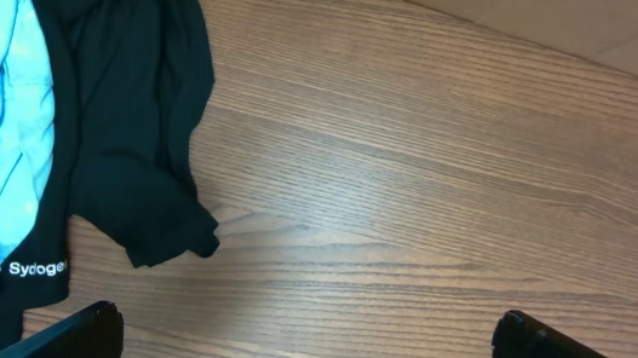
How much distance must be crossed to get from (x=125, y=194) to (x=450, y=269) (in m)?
0.319

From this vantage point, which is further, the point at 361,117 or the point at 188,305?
the point at 361,117

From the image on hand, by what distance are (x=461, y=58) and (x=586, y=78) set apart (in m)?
0.155

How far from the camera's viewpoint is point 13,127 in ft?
1.045

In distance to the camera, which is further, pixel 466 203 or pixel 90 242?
pixel 466 203

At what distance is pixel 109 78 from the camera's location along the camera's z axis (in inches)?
13.47

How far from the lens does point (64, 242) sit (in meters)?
0.330

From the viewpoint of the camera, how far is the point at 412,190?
1.322 ft

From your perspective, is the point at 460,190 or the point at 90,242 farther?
the point at 460,190

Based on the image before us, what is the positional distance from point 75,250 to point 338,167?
0.251 metres

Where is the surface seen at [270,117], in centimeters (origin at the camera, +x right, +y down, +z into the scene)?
(-4.7, -5.9, 38.4)

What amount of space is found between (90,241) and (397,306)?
0.293m

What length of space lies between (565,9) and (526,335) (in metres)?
0.399

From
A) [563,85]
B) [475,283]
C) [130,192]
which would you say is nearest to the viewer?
[130,192]

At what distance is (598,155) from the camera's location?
447 millimetres

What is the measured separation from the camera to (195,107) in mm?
367

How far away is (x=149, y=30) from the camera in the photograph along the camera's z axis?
0.348 meters

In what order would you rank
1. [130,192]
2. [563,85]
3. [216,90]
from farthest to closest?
1. [563,85]
2. [216,90]
3. [130,192]

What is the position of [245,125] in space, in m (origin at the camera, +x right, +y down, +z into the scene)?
(-0.071, -0.052, 0.379)

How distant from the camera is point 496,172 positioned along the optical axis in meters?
0.422

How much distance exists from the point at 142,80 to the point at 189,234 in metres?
0.141

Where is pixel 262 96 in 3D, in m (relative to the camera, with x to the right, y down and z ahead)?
(-0.056, -0.081, 0.385)

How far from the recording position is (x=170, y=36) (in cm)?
36.1
